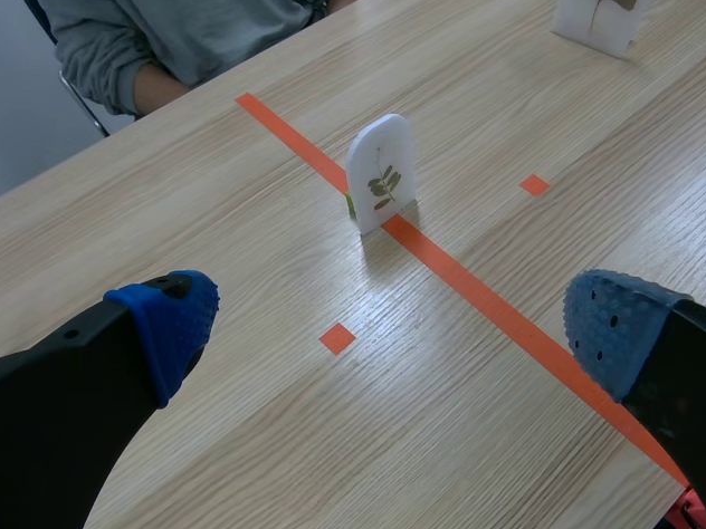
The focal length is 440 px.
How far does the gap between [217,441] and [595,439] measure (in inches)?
9.54

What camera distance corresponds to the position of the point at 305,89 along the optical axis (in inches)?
18.64

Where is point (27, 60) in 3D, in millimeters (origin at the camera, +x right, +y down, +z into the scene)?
(-555, -348, 753)

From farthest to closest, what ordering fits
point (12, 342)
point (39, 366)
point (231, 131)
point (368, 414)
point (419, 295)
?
point (231, 131)
point (12, 342)
point (419, 295)
point (368, 414)
point (39, 366)

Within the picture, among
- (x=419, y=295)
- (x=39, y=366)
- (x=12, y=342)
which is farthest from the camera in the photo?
(x=12, y=342)

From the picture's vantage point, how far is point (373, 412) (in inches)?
11.42

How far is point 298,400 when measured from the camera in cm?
30.3

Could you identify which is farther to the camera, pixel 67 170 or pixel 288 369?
pixel 67 170

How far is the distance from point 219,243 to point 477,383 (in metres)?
0.242

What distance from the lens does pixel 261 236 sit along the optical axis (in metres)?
0.382

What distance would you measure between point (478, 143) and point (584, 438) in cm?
25.4

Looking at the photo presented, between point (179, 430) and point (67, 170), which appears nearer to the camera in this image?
point (179, 430)

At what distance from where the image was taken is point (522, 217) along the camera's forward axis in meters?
0.348

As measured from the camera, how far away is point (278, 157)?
1.406ft

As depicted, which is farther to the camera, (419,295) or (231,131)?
(231,131)

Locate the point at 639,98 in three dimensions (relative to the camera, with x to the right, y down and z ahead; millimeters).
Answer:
(259, -150, 393)

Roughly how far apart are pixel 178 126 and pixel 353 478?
402mm

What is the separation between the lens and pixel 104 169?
1.525 feet

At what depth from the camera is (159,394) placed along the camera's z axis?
9.3 centimetres

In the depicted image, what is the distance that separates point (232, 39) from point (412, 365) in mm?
570

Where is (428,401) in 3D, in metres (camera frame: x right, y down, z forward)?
(0.050, 0.091, 0.288)

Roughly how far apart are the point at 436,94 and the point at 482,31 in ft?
0.353

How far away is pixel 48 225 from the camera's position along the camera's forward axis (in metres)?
0.435
